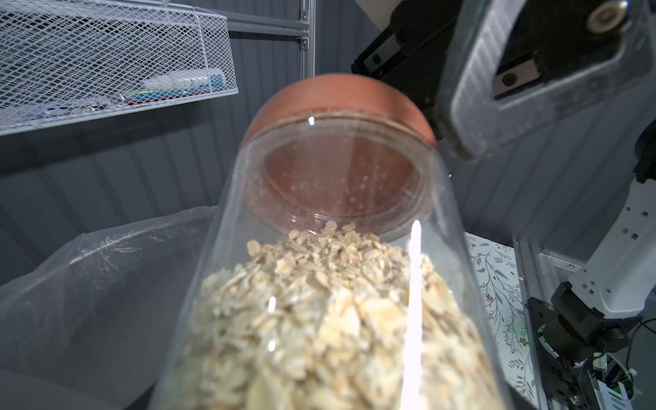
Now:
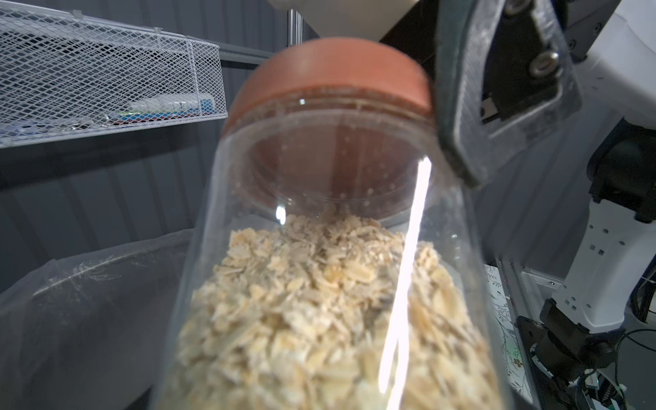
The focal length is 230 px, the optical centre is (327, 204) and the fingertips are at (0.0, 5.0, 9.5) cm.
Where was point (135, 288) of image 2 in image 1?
[155, 260]
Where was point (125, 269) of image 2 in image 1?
[145, 243]
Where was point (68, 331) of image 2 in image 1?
[101, 295]
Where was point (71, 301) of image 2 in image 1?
[101, 269]
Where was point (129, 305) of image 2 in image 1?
[150, 274]
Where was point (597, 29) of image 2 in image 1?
out of view
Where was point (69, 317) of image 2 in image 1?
[101, 283]
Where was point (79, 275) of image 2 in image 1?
[106, 247]
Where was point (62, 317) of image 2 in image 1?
[95, 283]
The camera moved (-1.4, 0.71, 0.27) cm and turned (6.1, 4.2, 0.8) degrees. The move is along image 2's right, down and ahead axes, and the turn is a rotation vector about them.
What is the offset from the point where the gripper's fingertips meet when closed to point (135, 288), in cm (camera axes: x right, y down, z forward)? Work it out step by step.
In image 1: (155, 260)
Lens distortion: small
With the camera's turn undone = (155, 260) rotated by (-6.1, -4.2, -0.8) degrees = (121, 294)
Parallax in x = 121 - 135 = -14 px
Pixels from centre = 121 - 327 = -206 px
Depth = (focal length * move right - pixels from centre * move ahead) / parallax = (230 * (-1.4) - (-206) * 0.27) / (-14) = (-322 - (-55.62)) / (-14) = -266.38 / (-14) = 19.0 cm
Right of the camera: about -15.9 cm
Down from the camera: about 6.6 cm
Offset = (right, down, depth) - fingertips = (-15.9, 6.6, 19.0) - (0.0, 5.0, 9.5) = (-15.9, 1.6, 9.5) cm
Between the fingers? no
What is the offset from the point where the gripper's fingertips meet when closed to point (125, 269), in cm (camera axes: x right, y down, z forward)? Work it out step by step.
In image 1: (145, 243)
Lens distortion: small
With the camera's turn undone = (145, 243) rotated by (-6.1, -4.2, -0.8) degrees = (111, 275)
Parallax in x = 111 - 125 = -14 px
Pixels from centre = 111 - 327 = -216 px
Depth = (focal length * move right - pixels from centre * move ahead) / parallax = (230 * (-1.4) - (-216) * 0.27) / (-14) = (-322 - (-58.32)) / (-14) = -263.68 / (-14) = 18.8 cm
Right of the camera: about -16.6 cm
Down from the camera: about 5.0 cm
Offset = (right, down, depth) - fingertips = (-16.6, 5.0, 18.8) - (0.0, 5.0, 9.5) = (-16.6, 0.0, 9.3) cm
Between the fingers? no
